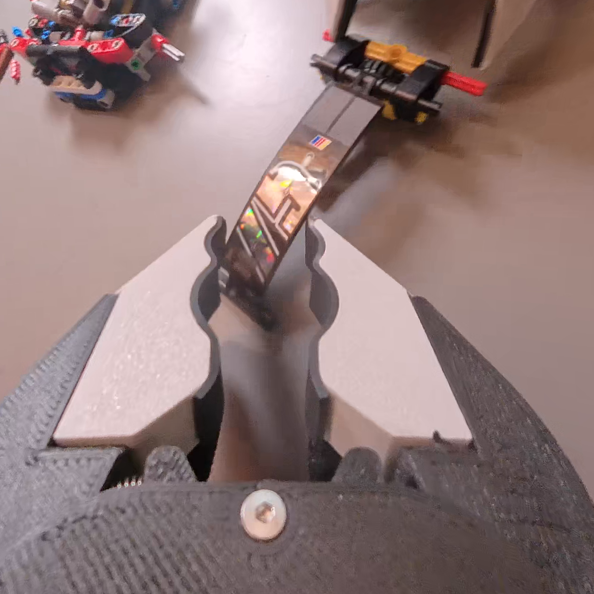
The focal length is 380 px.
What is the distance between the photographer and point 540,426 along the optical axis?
0.236 ft

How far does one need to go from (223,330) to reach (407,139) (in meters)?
0.11

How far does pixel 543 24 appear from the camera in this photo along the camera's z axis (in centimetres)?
14.6

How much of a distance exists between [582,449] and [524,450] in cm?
7.3

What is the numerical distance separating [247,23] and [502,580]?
0.751ft

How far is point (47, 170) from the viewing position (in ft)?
0.66

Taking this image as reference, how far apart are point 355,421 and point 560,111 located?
14.2 centimetres

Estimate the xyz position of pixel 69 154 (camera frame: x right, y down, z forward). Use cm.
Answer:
(-13.3, -8.3, 20.0)

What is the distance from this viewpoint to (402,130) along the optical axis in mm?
153

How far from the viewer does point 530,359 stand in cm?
13.0

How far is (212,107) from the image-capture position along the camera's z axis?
0.591ft

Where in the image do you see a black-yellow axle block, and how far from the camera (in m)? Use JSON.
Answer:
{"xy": [381, 74], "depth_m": 0.138}

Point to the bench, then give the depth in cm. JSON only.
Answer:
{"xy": [499, 293], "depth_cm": 13.5}

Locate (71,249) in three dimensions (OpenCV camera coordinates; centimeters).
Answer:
(-11.9, -2.5, 18.7)

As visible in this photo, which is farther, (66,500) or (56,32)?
(56,32)

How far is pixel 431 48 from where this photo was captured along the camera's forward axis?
6.15 inches

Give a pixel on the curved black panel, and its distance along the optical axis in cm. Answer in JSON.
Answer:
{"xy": [296, 191], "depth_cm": 13.4}

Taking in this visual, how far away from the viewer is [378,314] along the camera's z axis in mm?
92
